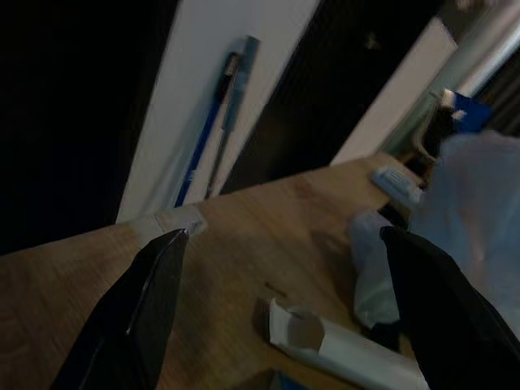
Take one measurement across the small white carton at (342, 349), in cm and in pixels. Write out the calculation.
Real span ≈ 2.6 cm
Endpoints: (332, 373), (351, 331)
Span in the image = √((351 − 332)² + (373 − 331)²) = 46 px
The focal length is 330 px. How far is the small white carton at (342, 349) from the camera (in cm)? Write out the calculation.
Distance from the camera = focal length × real span / span in the image = 330 × 2.6 / 46 = 18.7 cm
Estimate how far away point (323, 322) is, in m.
0.200
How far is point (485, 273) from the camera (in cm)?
18.5
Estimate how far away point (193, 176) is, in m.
0.844
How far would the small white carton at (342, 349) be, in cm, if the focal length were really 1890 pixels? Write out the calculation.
Distance from the camera = focal length × real span / span in the image = 1890 × 2.6 / 46 = 106.8 cm
